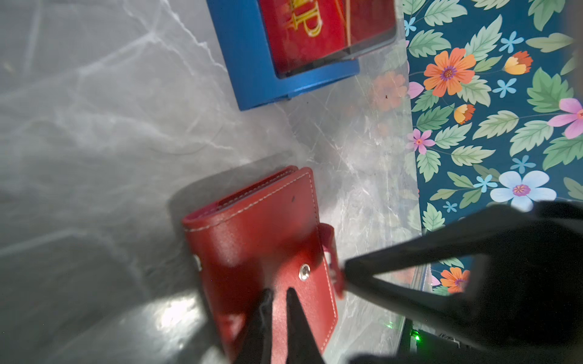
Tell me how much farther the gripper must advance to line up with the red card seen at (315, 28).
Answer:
0.04 m.
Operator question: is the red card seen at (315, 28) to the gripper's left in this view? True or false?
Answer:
False.
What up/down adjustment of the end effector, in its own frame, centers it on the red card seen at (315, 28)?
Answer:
Up: 0.10 m.
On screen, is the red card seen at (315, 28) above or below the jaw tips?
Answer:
Above.
